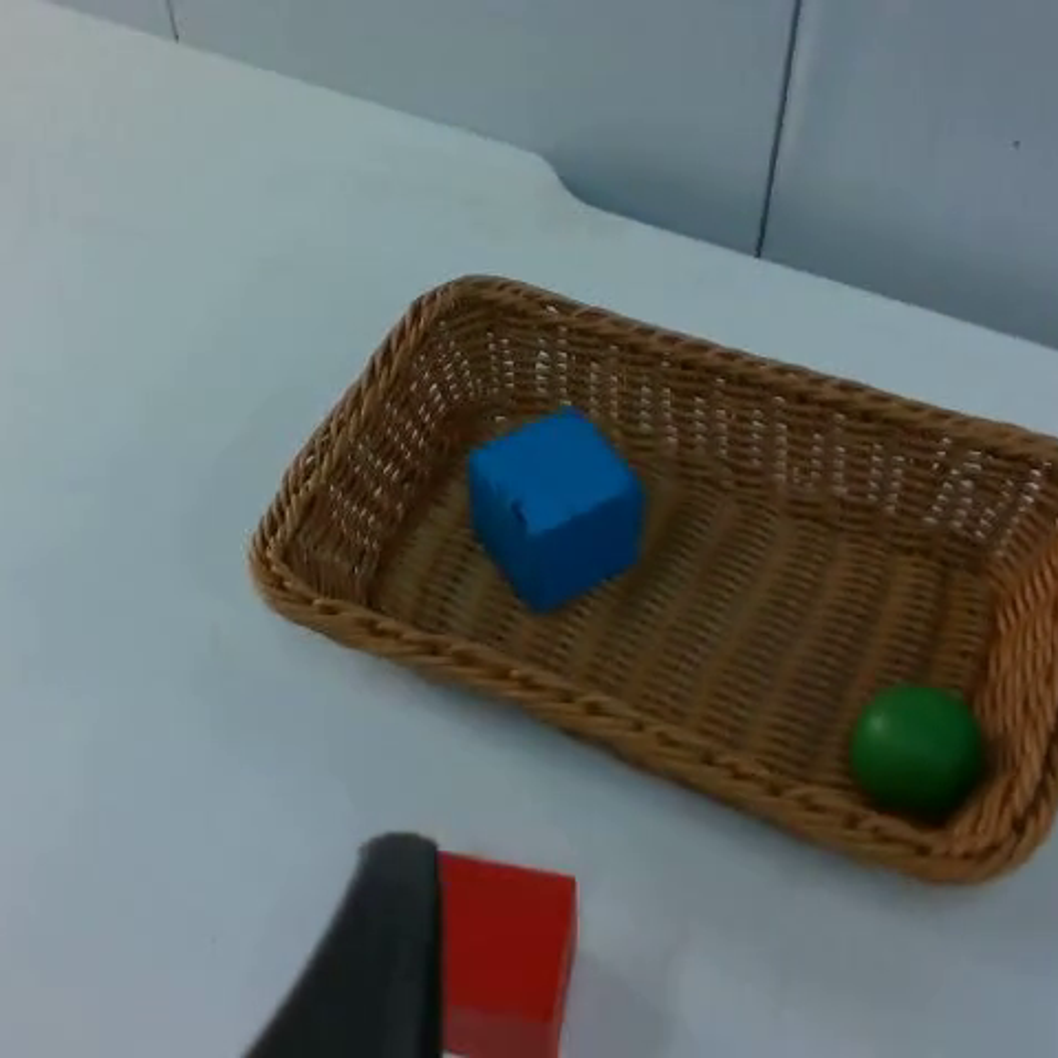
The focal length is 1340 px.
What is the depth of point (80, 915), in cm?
48.8
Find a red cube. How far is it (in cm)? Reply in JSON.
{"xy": [512, 924], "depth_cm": 41.6}
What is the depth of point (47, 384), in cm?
67.6
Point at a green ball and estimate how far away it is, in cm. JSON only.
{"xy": [918, 739], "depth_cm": 44.7}
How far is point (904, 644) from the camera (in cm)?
51.7
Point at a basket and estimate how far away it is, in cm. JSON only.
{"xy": [854, 541], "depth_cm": 55.2}
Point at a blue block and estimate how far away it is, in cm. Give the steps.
Pixel: (556, 497)
Edges: (514, 430), (599, 583)
Span in the image = √((599 - 514)² + (583 - 430)²) = 175 px
Actual span ≈ 7.0 cm
Depth = focal length × actual span / span in the image = 1340 × 7.0 / 175 = 53.6 cm
